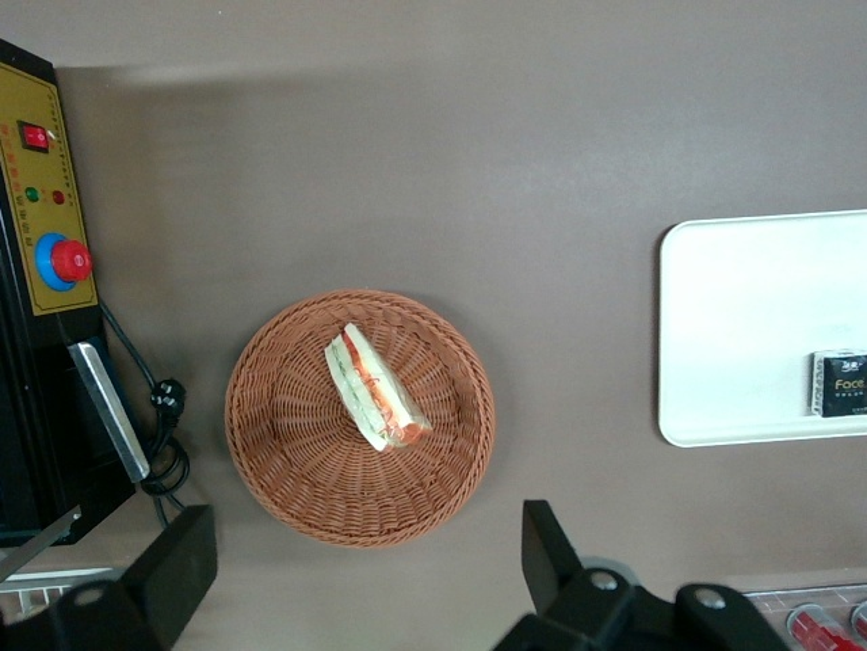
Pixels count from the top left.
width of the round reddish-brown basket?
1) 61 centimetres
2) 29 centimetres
2
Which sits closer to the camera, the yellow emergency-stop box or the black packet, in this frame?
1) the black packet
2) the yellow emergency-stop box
2
